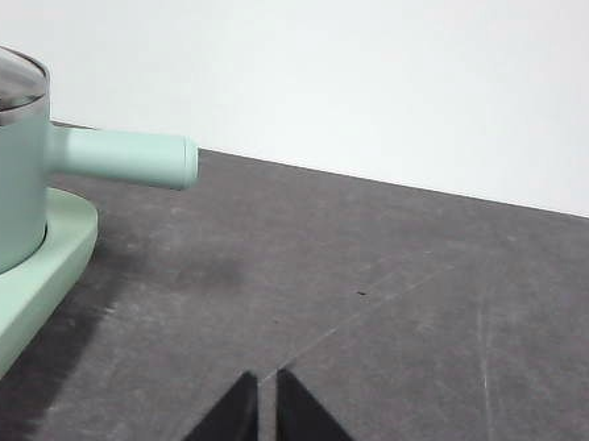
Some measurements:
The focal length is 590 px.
1. Which of these two is further from the camera: the spot at (344, 437), the spot at (502, 124)?
spot at (502, 124)
2. Let me know the depth of the spot at (75, 437). (in m)
0.282
3. Of the spot at (343, 145) and the spot at (24, 261), which is a longer way from the camera?
spot at (343, 145)
4. Calculate the distance from the spot at (121, 36) to the spot at (24, 261). (in m)
0.446
5. For this image, determine the depth of the spot at (121, 36). (in m)
0.691
